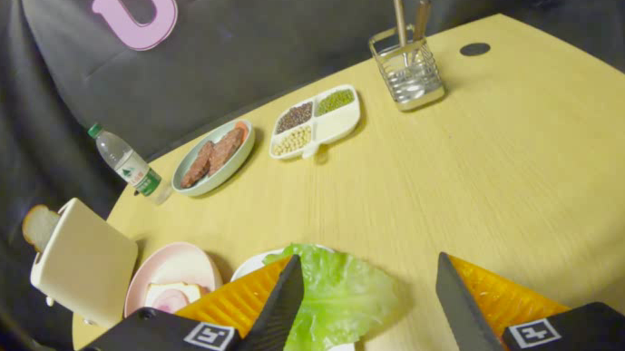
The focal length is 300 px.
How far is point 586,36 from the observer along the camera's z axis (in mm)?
418

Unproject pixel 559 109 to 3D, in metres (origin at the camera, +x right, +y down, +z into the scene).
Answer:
(0.270, -0.079, 0.238)

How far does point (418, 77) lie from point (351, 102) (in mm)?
128

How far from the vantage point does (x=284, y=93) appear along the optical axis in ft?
2.592

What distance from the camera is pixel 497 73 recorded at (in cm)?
34.7

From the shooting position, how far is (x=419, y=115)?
37.5 centimetres

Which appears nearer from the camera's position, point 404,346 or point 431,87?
point 404,346

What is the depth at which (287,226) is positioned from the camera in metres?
0.354

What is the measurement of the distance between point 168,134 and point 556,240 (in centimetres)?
104.4

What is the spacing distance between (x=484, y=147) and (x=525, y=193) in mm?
85

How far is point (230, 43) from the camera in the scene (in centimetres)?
70.0

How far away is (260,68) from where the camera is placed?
29.30 inches

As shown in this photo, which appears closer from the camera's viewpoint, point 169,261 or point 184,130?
point 169,261

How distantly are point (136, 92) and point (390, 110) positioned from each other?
84.0 centimetres

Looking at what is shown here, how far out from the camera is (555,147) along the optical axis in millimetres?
214

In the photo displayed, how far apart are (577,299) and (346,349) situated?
6.83 inches

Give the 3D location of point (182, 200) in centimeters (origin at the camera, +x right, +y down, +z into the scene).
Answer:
(-26.1, 6.3, 55.6)

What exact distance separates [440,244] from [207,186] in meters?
0.395

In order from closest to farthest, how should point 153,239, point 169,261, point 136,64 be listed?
point 169,261, point 153,239, point 136,64

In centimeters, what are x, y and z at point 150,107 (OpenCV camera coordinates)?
(-55.3, -23.2, 86.2)

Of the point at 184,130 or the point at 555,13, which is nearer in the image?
the point at 555,13

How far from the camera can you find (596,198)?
156 millimetres

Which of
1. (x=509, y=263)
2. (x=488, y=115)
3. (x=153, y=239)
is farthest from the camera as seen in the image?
(x=153, y=239)
